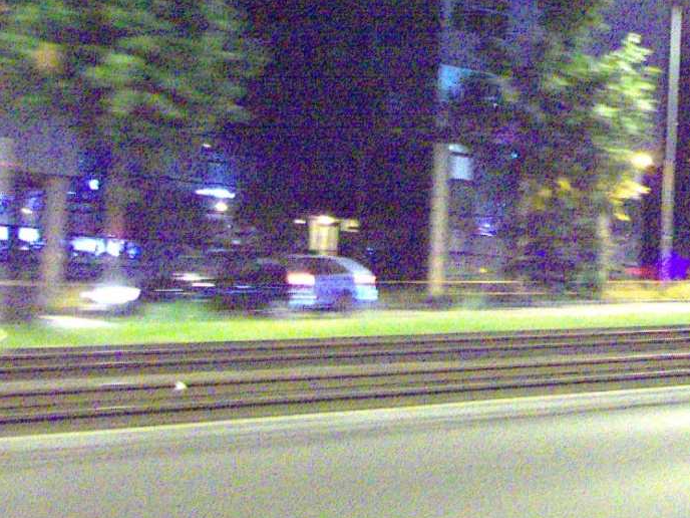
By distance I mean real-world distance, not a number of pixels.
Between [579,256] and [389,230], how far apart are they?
67.5 feet

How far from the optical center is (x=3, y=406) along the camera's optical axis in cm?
888

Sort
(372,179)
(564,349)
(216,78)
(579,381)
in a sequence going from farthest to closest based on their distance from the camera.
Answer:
(372,179) → (216,78) → (564,349) → (579,381)

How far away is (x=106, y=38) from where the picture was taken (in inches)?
1124

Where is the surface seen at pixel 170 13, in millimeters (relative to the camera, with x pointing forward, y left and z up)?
(26460, 4644, 6300)

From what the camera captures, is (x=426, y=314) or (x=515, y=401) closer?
(x=515, y=401)

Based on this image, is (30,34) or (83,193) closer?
(30,34)

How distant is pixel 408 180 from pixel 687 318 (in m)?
30.0

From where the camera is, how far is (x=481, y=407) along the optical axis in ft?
27.1

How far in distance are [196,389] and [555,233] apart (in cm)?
2545

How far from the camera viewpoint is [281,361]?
11.7 meters

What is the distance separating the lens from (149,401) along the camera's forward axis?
318 inches

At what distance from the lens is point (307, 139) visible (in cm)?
5917

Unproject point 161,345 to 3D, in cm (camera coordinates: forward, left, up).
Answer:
(1337, 245, -112)

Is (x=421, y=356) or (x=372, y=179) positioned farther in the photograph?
(x=372, y=179)

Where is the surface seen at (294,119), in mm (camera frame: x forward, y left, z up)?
(61078, 3070, 8280)

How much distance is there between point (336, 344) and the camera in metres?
14.6

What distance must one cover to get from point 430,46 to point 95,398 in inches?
1549

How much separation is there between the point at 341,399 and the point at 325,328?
6849 mm

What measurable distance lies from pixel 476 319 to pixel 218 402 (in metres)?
9.40

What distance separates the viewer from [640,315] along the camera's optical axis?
1876cm

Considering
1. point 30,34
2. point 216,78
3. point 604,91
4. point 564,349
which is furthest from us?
point 604,91

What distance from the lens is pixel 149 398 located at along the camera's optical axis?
8111 mm
